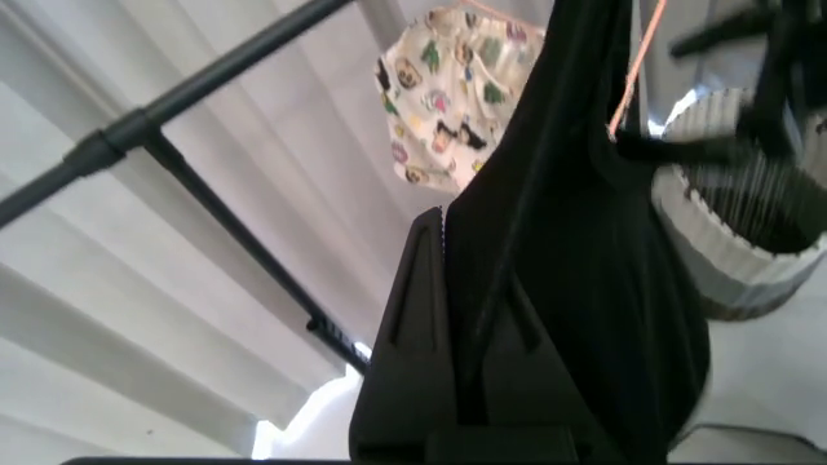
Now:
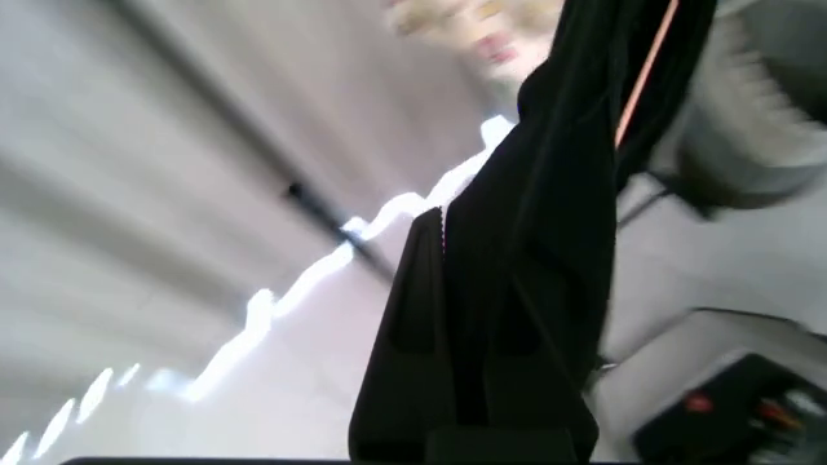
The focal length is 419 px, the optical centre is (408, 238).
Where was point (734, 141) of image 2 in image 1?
[712, 261]
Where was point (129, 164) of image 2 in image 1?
[161, 293]
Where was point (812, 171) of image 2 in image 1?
[787, 287]
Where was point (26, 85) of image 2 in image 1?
[88, 230]
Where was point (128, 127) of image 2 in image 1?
[166, 260]
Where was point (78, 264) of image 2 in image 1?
[96, 390]
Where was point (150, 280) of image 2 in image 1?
[162, 406]
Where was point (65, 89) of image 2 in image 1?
[118, 231]
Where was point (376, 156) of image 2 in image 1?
[386, 279]
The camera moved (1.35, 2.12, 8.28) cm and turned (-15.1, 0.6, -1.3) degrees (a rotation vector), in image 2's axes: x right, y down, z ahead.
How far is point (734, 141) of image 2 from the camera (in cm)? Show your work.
Match in image 1: (712, 261)
Lens distortion: small
Without the rotation = (712, 261) rotated by (15.1, -0.6, 1.3) degrees = (711, 157)
Disparity in x = 711 - 734 = -23 px
Pixels from centre = 711 - 408 = 303 px
Depth = (focal length * move right - pixels from centre * move ahead) / disparity = (419 * 1.35 - 303 * 8.28) / (-23) = (565.65 - 2508.84) / (-23) = -1943.19 / (-23) = 84.5 cm
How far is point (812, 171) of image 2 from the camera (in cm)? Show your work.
Match in image 1: (787, 287)
Lens distortion: too large to triangulate
Depth ~ 79.5 cm
